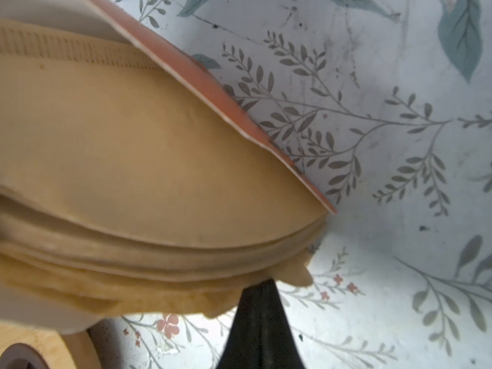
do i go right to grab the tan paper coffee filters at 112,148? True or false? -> False.
